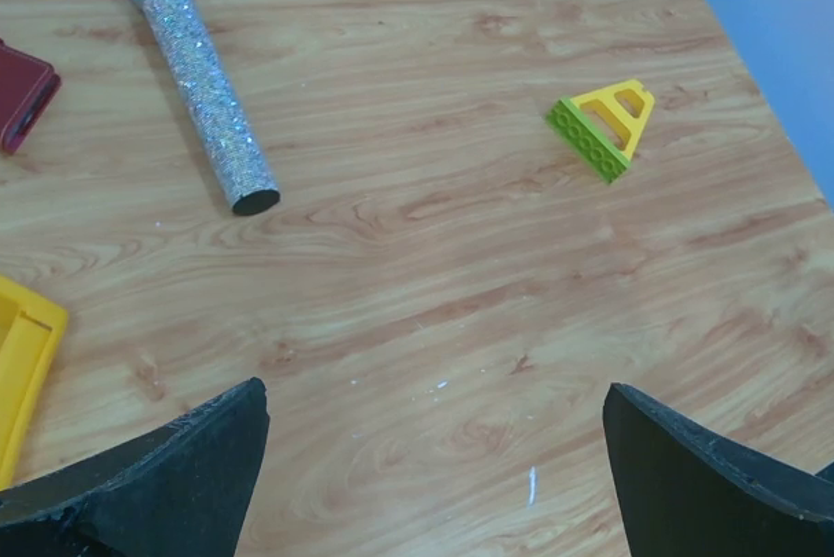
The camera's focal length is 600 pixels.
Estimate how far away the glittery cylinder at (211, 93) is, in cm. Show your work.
Physical size ≈ 3.6 cm
Endpoints: (188, 104), (231, 84)
Apparent size = √((231 − 188)² + (104 − 84)²) = 47 px
Depth = focal length × physical size / apparent size = 600 × 3.6 / 47 = 46.0 cm
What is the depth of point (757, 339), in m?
0.61
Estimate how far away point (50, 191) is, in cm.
41.3
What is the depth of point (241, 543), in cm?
38.0
